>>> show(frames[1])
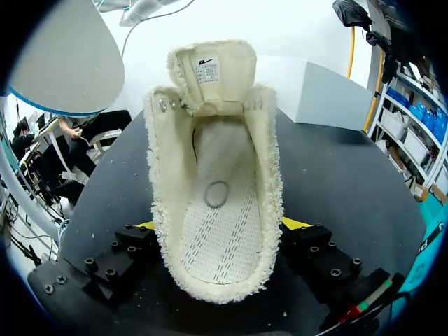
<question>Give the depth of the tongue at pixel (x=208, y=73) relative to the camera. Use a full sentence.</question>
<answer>The camera is separated from the tongue at pixel (x=208, y=73) by 13.7 centimetres.</answer>
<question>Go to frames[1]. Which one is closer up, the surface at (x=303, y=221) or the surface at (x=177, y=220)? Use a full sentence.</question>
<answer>The surface at (x=303, y=221) and the surface at (x=177, y=220) differ in depth, and the closer of them is the surface at (x=177, y=220).</answer>
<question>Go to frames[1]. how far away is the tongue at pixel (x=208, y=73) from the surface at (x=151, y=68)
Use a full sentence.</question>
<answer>The actual distance between the surface at (x=151, y=68) and the tongue at pixel (x=208, y=73) is close to 144.9 centimetres.</answer>
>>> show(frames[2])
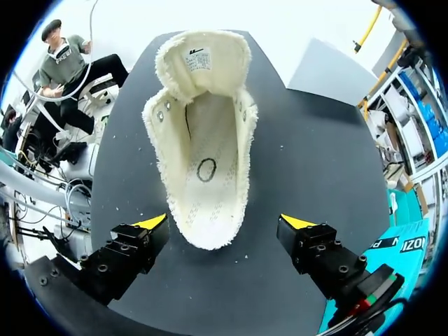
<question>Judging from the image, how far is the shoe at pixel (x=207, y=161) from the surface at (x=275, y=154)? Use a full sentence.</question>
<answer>The 3D distance between the shoe at pixel (x=207, y=161) and the surface at (x=275, y=154) comes to 10.3 centimetres.</answer>
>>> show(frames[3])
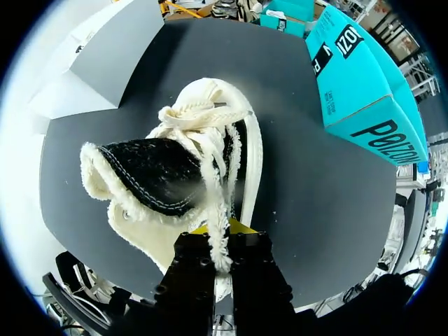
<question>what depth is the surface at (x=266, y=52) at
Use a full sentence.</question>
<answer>Looking through the camera, the surface at (x=266, y=52) is about 23.2 centimetres away.</answer>
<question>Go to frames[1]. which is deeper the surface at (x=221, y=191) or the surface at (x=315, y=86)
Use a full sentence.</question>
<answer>Seen from the camera, of the surface at (x=221, y=191) and the surface at (x=315, y=86) the further one is the surface at (x=315, y=86).</answer>
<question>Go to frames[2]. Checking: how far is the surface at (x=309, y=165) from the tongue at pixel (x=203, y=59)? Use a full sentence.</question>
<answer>The real-world distance between the surface at (x=309, y=165) and the tongue at pixel (x=203, y=59) is approximately 21.2 centimetres.</answer>
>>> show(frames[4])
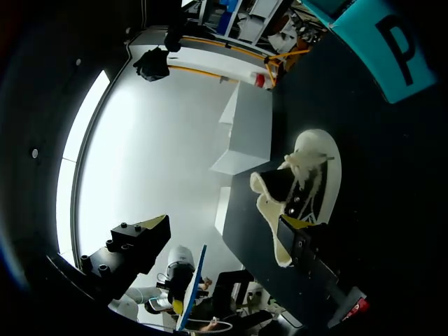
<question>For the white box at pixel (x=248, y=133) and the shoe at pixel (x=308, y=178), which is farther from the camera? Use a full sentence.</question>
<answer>For the white box at pixel (x=248, y=133) versus the shoe at pixel (x=308, y=178), the deeper object is the white box.</answer>
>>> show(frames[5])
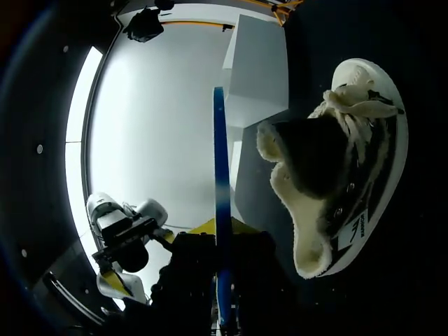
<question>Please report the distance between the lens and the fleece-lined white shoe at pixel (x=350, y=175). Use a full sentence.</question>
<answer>Seen from the camera, the fleece-lined white shoe at pixel (x=350, y=175) lies at a depth of 6.9 centimetres.</answer>
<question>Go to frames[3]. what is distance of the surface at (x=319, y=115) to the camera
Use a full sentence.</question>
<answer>The camera sees the surface at (x=319, y=115) at a depth of 22.2 centimetres.</answer>
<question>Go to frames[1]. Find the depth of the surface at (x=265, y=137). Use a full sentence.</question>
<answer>The surface at (x=265, y=137) lies at roughly 8.7 centimetres from the camera.</answer>
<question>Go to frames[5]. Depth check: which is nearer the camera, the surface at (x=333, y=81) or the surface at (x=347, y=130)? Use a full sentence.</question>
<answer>Between the surface at (x=333, y=81) and the surface at (x=347, y=130), the one more in the foreground is the surface at (x=347, y=130).</answer>
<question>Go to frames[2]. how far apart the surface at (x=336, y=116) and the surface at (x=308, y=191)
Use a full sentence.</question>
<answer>Measured point to point, the surface at (x=336, y=116) and the surface at (x=308, y=191) are 22.4 centimetres apart.</answer>
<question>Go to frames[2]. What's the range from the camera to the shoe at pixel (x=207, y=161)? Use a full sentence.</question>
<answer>The distance between the lens and the shoe at pixel (x=207, y=161) is 18.7 centimetres.</answer>
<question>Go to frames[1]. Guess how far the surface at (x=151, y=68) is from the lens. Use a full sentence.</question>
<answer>The surface at (x=151, y=68) appears at a camera distance of 107.3 centimetres.</answer>
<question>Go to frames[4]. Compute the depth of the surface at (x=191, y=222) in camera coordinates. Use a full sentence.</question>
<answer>In camera coordinates, the surface at (x=191, y=222) has a depth of 151.7 centimetres.</answer>
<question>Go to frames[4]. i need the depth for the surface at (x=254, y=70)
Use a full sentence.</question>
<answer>As far as I can tell, the surface at (x=254, y=70) is 185.9 centimetres from the camera.</answer>
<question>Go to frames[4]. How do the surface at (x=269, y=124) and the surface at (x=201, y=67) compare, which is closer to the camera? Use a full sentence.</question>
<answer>Between the surface at (x=269, y=124) and the surface at (x=201, y=67), the lens is nearest to the surface at (x=269, y=124).</answer>
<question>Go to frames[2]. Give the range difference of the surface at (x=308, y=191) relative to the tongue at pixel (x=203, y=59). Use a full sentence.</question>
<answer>Compared with the tongue at pixel (x=203, y=59), the surface at (x=308, y=191) is farther from the lens by 7.3 centimetres.</answer>
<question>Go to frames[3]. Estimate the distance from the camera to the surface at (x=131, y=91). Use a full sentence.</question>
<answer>The surface at (x=131, y=91) is at a depth of 21.1 centimetres.</answer>
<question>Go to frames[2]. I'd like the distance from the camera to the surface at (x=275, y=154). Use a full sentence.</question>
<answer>The distance from the camera to the surface at (x=275, y=154) comes out to 21.2 centimetres.</answer>
